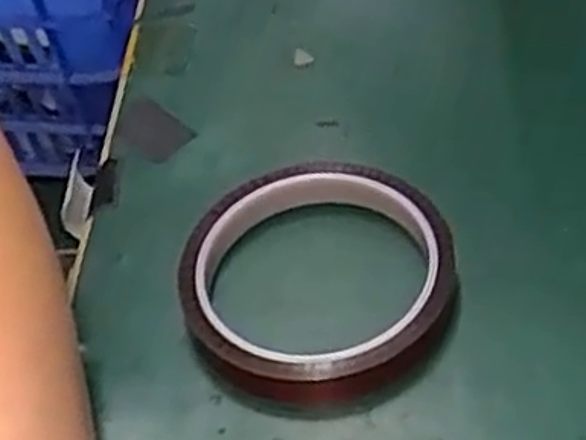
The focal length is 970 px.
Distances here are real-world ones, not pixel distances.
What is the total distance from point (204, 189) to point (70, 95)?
290 mm

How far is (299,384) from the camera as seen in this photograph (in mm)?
304

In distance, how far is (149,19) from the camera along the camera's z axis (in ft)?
1.494

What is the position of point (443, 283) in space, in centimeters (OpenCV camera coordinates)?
(5.0, 2.1, 31.9)

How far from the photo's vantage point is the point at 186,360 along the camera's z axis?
32.5cm

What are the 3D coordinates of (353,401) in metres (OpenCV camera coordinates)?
(0.019, 0.056, 0.304)

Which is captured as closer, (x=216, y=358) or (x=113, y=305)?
(x=216, y=358)

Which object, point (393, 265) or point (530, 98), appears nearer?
point (393, 265)

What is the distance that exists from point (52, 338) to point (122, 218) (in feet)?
0.332

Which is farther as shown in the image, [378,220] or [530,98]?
[530,98]

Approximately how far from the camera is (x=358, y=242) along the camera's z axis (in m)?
0.352

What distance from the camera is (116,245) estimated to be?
1.225 feet

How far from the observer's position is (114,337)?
33.7 centimetres

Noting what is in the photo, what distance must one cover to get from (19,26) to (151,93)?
0.212 metres

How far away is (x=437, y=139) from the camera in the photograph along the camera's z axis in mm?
557

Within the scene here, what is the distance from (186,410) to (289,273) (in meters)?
0.064

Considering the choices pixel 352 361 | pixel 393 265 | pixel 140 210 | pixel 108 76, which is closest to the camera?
pixel 352 361

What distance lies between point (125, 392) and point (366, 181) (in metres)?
0.110

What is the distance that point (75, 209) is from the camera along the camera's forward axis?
0.386 m

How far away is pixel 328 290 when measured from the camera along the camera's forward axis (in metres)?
0.342

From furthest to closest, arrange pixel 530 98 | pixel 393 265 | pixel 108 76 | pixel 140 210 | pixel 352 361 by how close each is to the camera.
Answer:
pixel 108 76, pixel 530 98, pixel 140 210, pixel 393 265, pixel 352 361

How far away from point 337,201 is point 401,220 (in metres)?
0.026

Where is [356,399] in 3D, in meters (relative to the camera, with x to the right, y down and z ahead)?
(0.020, 0.056, 0.304)
